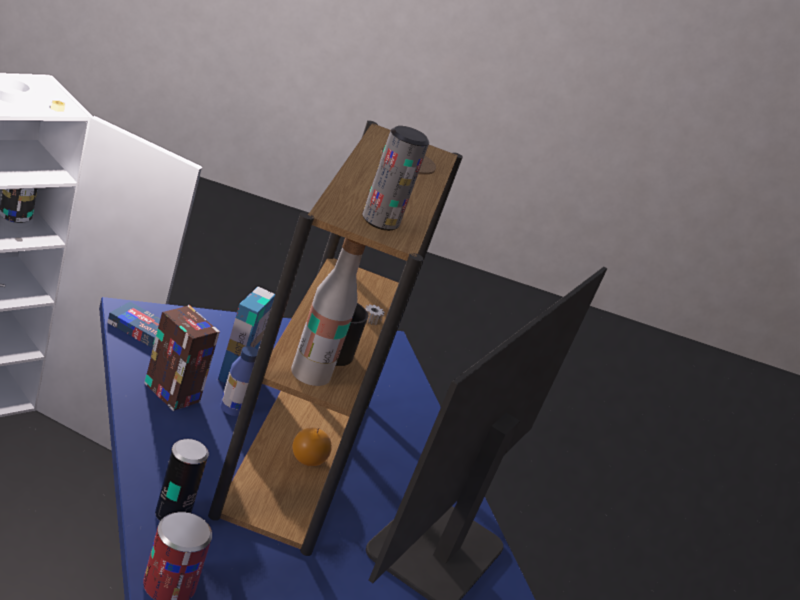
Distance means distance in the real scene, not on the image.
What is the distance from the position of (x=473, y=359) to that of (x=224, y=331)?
2074 millimetres

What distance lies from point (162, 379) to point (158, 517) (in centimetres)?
31.0

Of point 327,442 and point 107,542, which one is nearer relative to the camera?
point 327,442

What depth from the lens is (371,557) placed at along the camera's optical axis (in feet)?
5.374

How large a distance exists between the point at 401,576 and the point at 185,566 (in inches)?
14.56

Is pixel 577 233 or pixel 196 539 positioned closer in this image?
pixel 196 539

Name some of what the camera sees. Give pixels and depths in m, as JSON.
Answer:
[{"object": "bottle", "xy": [329, 319], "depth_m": 1.455}]

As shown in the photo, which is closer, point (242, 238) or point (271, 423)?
point (271, 423)

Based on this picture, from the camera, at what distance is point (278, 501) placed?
5.490 feet

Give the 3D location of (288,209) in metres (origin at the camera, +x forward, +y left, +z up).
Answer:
(4.638, 0.497, 0.403)

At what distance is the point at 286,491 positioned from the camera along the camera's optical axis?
1700mm

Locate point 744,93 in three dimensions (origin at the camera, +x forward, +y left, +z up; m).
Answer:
(4.277, -1.415, 0.848)

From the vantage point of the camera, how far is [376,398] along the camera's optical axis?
6.660ft

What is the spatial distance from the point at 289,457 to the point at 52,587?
103.6cm

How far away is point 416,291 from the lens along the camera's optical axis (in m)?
4.359

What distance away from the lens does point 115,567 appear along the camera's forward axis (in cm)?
259.1

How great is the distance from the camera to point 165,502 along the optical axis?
1.543 metres

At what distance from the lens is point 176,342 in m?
1.757
